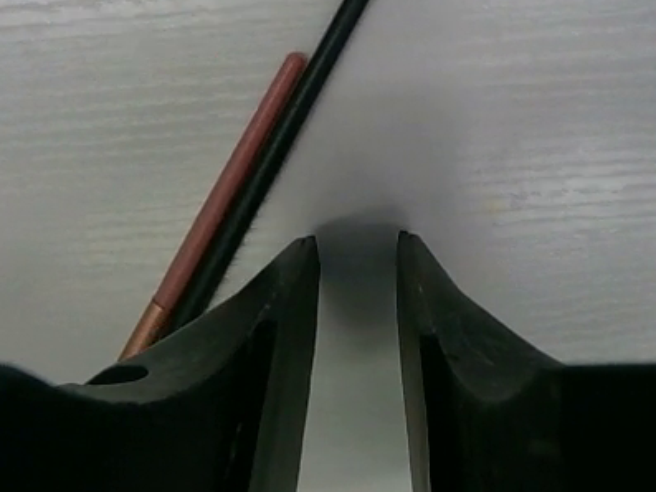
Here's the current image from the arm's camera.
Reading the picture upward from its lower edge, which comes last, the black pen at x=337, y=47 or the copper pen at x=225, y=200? the black pen
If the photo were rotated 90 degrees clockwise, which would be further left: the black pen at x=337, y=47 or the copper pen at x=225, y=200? the copper pen
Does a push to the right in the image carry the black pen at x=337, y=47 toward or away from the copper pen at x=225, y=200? away from
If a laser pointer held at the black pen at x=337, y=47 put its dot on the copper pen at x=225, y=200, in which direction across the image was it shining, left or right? left
